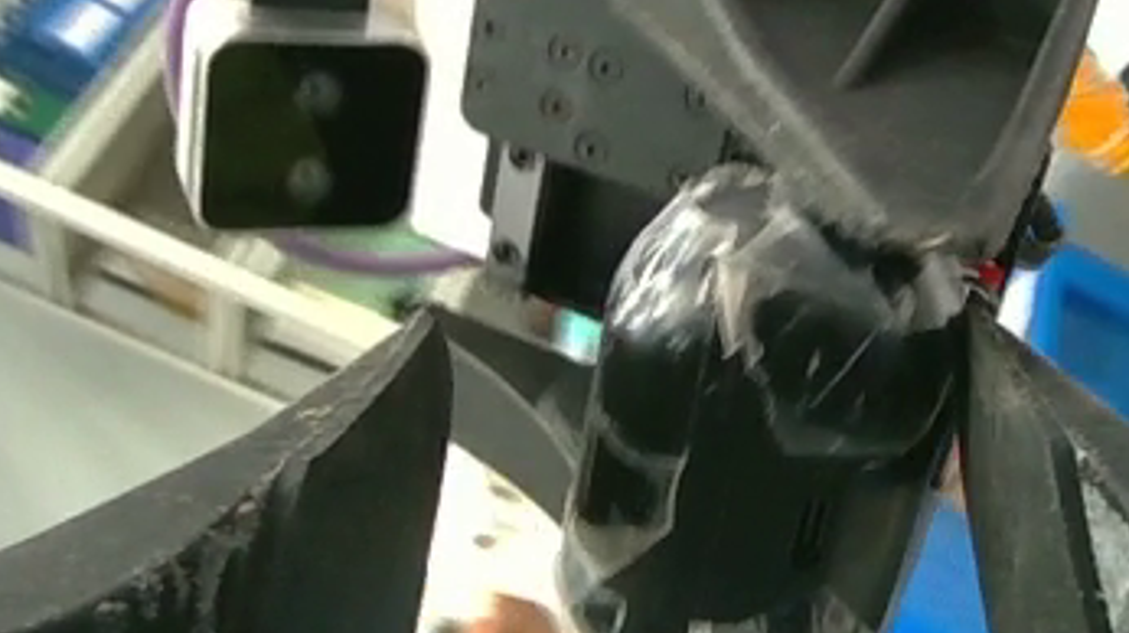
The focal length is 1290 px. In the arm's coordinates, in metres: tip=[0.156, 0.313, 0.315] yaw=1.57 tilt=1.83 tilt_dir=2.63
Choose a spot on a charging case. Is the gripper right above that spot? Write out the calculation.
Charging case: at (761, 533)
Where the gripper would land: (700, 349)
Error right in the picture ≈ -0.010 m, ignoring height (the point only appears right of the landing spot because of the viewpoint)
Error up in the picture ≈ -0.016 m
Picture right, in the arm's axes = (cos(yaw), sin(yaw)) = (cos(1.57), sin(1.57)) = (0.001, 1.000)
Picture up, in the arm's axes = (-sin(yaw), cos(yaw)) = (-1.000, 0.001)
Move = error right * picture right + error up * picture up = -0.010 * (0.001, 1.000) + (-0.016) * (-1.000, 0.001) = (0.016, -0.010) m
New position = tip + move = (0.156, 0.313) + (0.016, -0.010) = (0.172, 0.303) m
Length of the move = sqrt(0.016^2 + (-0.010)^2) = 0.019 m
Lined up (within 0.02 m)? 0.019 < 0.02, so yes
